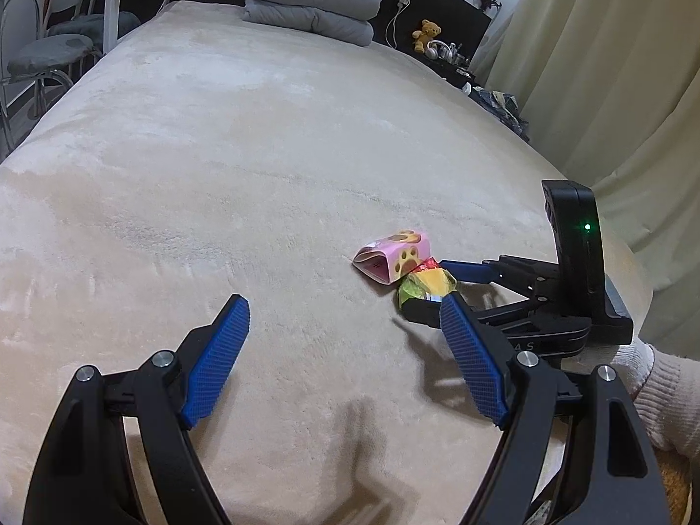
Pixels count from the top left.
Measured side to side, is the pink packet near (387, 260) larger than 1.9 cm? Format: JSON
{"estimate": true}
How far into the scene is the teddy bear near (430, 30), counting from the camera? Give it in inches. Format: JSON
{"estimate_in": 67.2}
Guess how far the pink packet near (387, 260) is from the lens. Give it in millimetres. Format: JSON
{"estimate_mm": 221}
